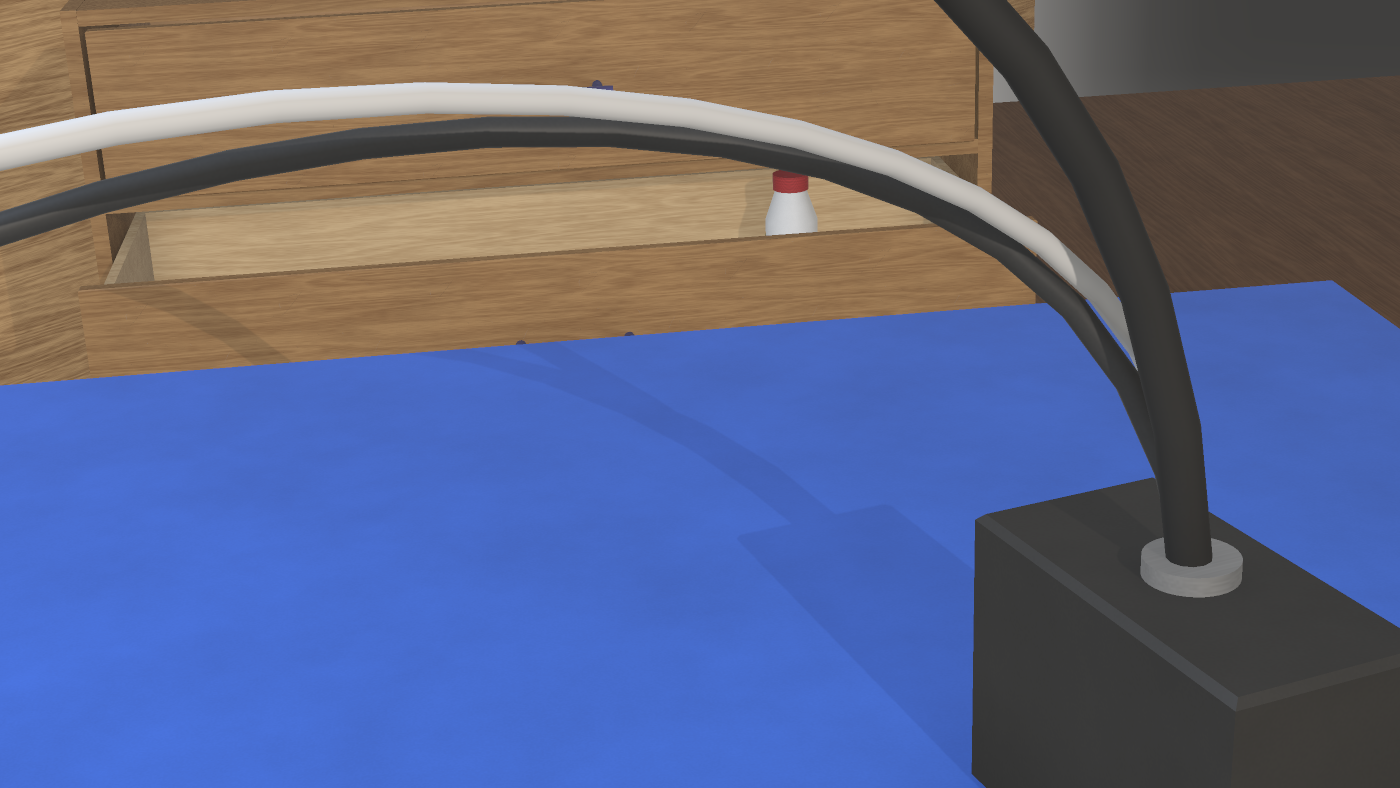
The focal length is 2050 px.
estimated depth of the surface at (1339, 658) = 45.3cm
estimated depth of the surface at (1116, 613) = 47.8cm
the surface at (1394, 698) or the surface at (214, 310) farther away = the surface at (214, 310)
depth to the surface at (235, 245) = 176.7cm
